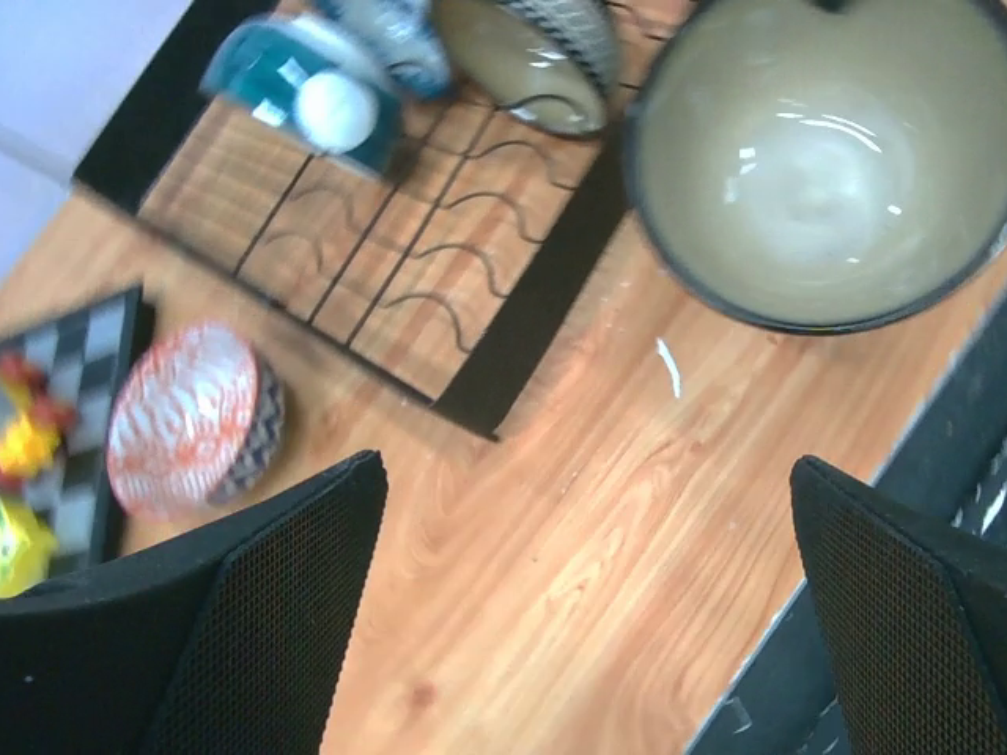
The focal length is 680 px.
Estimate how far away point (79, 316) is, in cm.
51.8
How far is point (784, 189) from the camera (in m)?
0.255
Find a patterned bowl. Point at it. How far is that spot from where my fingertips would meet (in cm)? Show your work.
Where the fingertips would meet: at (584, 469), depth ~ 14.9 cm
Patterned bowl: at (199, 409), depth ~ 40.0 cm
Forward = object depth - fingertip depth = 40.0 - 14.9 = 25.1 cm
Right of the fingertips ~ -23.0 cm
Down from the fingertips ~ -0.4 cm
Distance = sqrt(forward**2 + right**2 + down**2) = sqrt(25.1**2 + (-23.0)**2 + (-0.4)**2) = 34.0 cm
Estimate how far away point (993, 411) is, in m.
0.289
